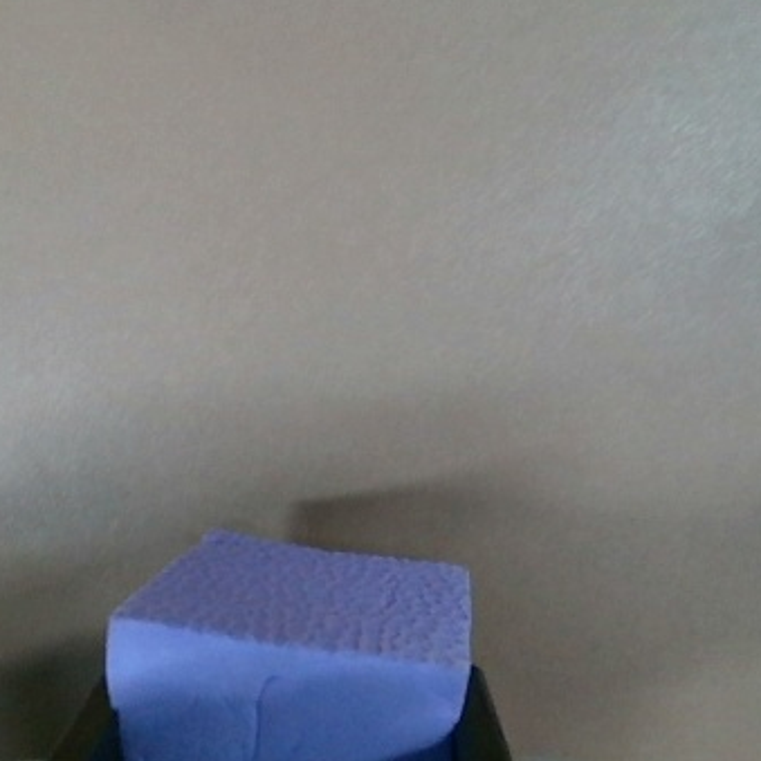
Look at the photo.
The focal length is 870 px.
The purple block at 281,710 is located 0.04 metres from the end effector's fingertips.
